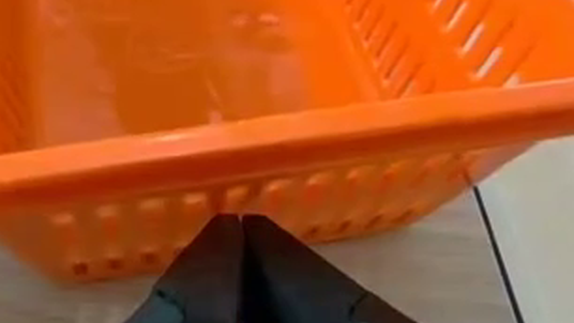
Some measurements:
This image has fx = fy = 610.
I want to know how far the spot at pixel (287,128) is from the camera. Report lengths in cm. 9.6 cm.
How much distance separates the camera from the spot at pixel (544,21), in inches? 5.1 in.
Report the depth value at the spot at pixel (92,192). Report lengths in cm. 9.2 cm.
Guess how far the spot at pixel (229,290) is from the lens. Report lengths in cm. 7.5 cm.
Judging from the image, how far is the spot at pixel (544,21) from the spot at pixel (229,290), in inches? 3.6 in.
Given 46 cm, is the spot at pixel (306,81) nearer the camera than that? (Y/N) Y.
